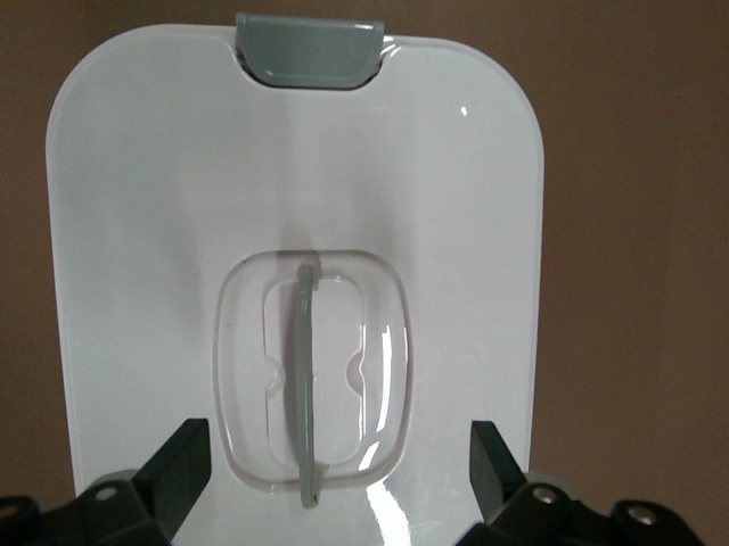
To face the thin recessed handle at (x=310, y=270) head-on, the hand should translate 18 millimetres left and 61 millimetres up.
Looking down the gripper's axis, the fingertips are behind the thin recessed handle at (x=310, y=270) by 56 millimetres.
